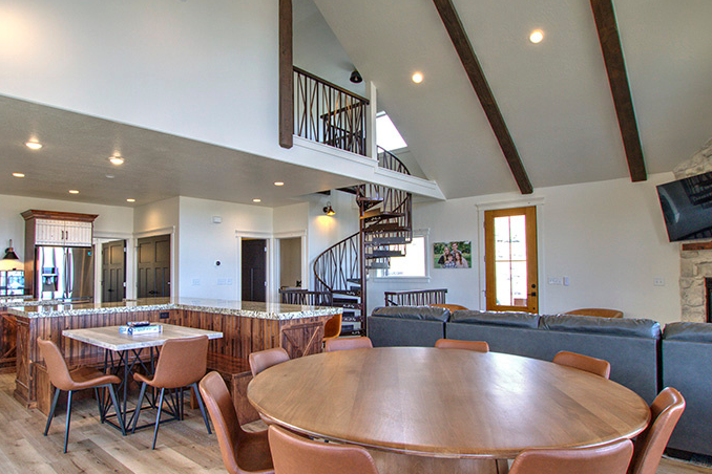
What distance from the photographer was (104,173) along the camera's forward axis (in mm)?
5325

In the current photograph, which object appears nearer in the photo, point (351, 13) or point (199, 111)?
point (199, 111)

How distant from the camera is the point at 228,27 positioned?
4373 mm

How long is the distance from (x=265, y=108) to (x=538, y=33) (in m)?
3.12

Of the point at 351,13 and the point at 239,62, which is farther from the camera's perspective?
the point at 351,13

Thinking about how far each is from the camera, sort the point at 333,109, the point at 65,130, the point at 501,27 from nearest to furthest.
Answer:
the point at 65,130
the point at 501,27
the point at 333,109

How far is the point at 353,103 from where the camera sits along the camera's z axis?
6756mm

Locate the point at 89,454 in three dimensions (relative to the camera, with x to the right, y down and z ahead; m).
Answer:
(-1.87, 1.53, 2.81)

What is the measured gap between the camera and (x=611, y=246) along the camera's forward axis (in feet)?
21.4

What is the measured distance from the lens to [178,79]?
391 centimetres

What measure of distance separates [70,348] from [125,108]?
8.00 ft

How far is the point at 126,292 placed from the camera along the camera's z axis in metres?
7.96

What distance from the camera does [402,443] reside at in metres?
1.25

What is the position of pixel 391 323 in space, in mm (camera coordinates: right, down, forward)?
(333, 866, 4343)

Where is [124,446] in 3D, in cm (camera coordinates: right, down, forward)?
(-172, 155, 299)

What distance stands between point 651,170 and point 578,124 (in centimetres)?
128

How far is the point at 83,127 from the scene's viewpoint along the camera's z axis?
3560 millimetres

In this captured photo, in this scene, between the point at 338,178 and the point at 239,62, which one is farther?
the point at 338,178

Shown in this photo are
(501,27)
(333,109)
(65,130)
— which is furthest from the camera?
(333,109)

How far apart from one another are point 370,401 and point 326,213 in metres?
6.70

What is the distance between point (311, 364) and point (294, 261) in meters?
7.81

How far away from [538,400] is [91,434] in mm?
3285

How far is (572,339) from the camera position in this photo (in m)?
3.44
